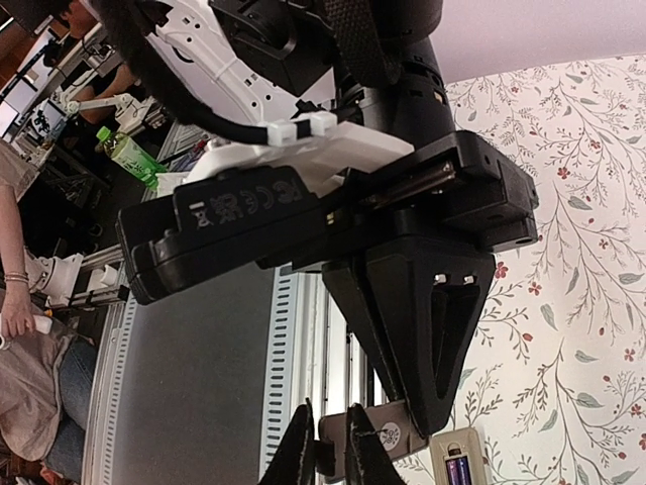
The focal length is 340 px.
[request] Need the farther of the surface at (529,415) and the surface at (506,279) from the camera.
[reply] the surface at (506,279)
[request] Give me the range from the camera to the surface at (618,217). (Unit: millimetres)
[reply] 305 millimetres
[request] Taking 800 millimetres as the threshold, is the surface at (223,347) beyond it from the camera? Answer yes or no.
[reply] no
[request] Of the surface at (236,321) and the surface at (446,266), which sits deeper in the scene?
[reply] the surface at (236,321)
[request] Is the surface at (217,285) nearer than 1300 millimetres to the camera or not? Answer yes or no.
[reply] yes
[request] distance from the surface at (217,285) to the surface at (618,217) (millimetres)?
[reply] 573 millimetres
